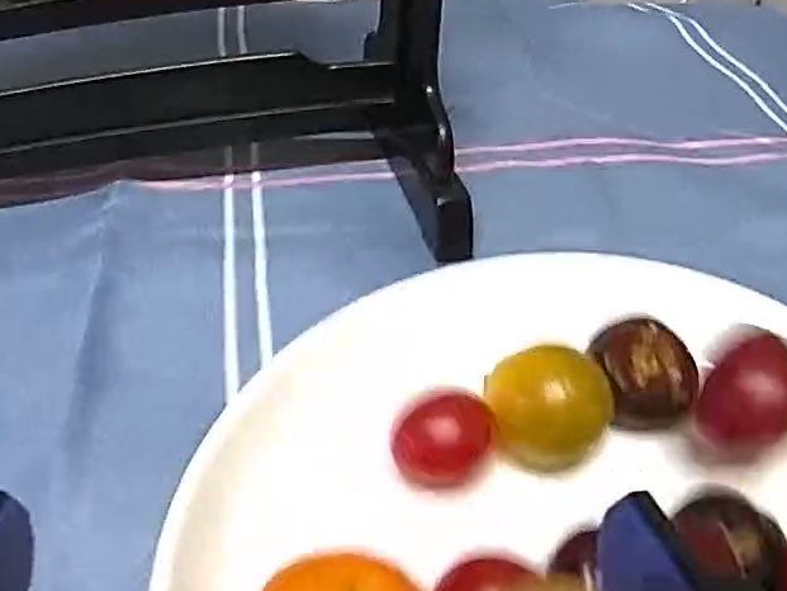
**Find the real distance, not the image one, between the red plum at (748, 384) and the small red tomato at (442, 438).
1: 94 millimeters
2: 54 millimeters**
1

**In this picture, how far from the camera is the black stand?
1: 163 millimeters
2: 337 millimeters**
2

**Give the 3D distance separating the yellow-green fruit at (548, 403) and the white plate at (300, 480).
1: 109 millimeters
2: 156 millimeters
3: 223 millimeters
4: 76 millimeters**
4

